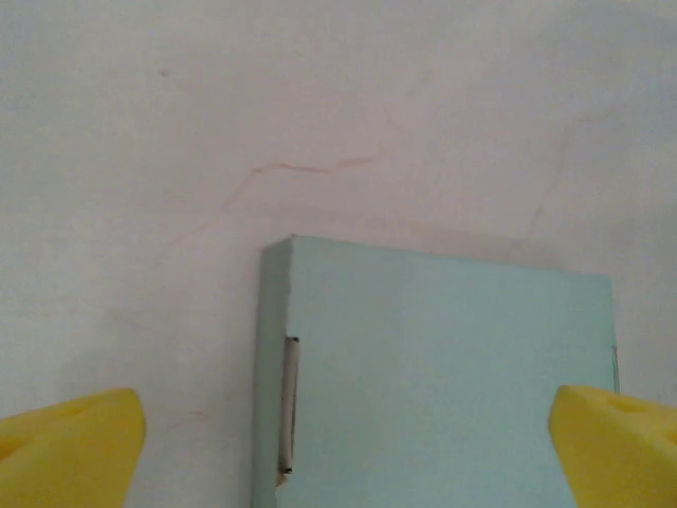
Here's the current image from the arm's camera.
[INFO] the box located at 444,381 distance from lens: 18.6 centimetres
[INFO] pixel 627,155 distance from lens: 32.0 centimetres
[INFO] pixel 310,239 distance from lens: 17.0 centimetres
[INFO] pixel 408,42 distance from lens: 24.7 centimetres
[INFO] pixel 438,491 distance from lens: 17.9 centimetres
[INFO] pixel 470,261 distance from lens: 20.6 centimetres
